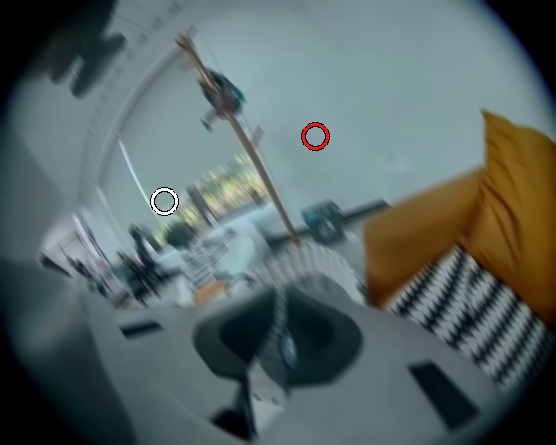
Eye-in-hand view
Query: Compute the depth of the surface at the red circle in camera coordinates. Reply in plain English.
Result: The distance between the lens and the surface at the red circle is 84.5 cm.
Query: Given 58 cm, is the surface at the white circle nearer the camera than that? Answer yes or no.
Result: no
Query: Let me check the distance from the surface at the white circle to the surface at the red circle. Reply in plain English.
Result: Measured point to point, the surface at the white circle and the surface at the red circle are 195.5 cm apart.
